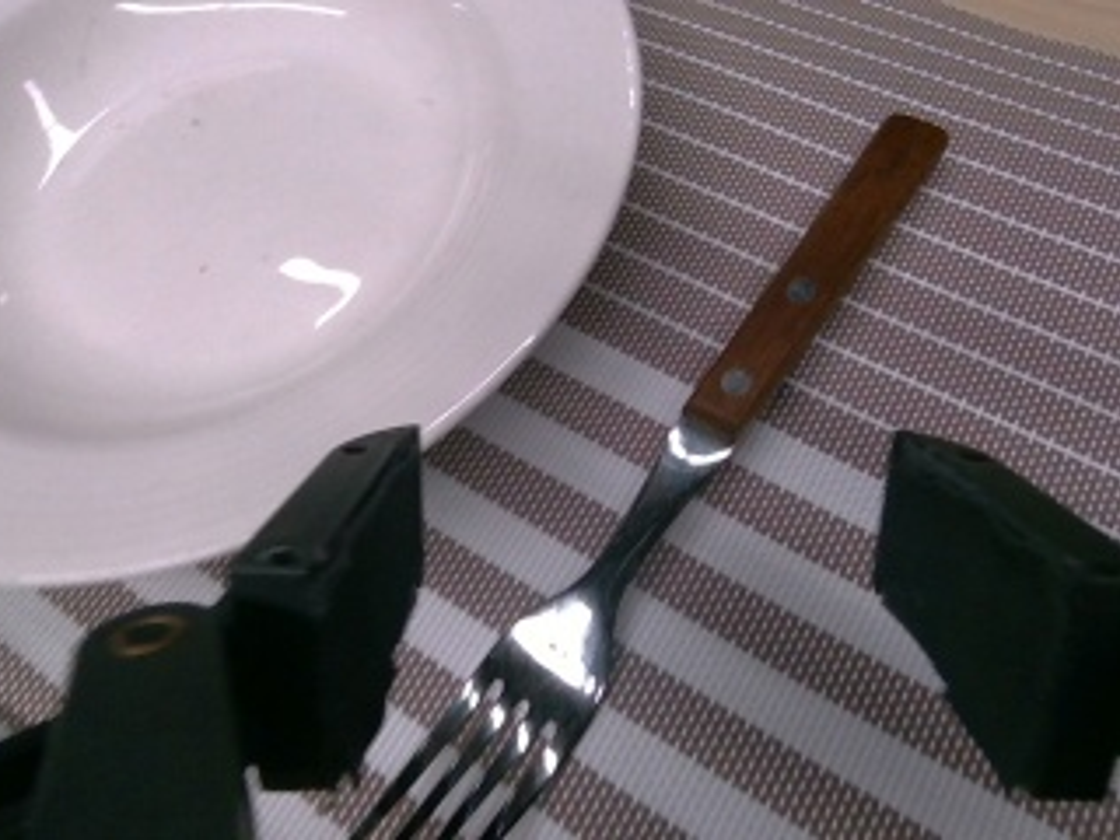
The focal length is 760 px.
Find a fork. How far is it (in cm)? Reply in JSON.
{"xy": [512, 726], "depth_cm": 14.9}
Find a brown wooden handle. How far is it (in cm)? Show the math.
Position in the image: (764, 348)
Edge pixels: (792, 257), (844, 293)
Size in pixels = √((844 − 792)² + (293 − 257)²) = 63 px
True size ≈ 1.4 cm
Depth = focal length × true size ÷ size in pixels = 760 × 1.4 ÷ 63 = 16.9 cm
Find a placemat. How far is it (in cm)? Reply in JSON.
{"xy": [1076, 323], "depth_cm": 17.1}
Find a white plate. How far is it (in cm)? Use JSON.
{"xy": [225, 218], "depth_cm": 19.8}
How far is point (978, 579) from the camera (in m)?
0.082
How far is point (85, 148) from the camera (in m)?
0.210
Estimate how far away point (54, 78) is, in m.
0.210
